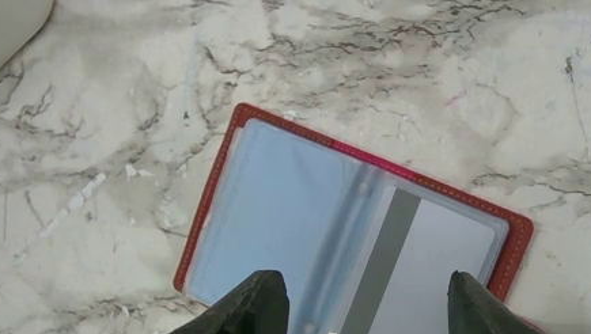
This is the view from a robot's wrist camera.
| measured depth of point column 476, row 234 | 24.3 centimetres |
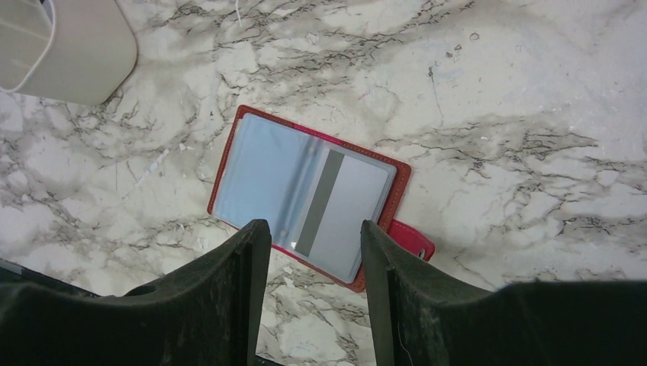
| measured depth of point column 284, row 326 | 28.1 centimetres |
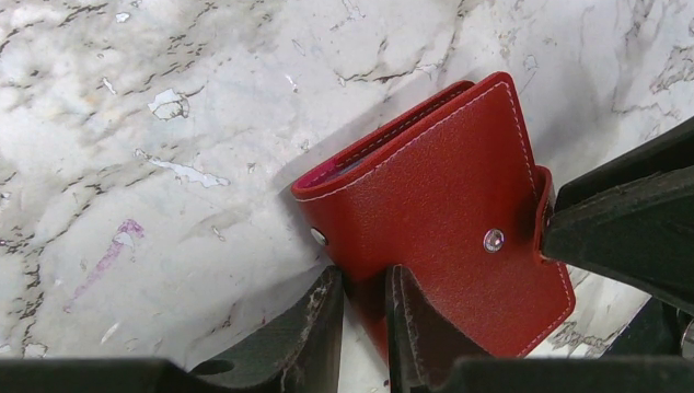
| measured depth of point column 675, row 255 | 12.2 centimetres |
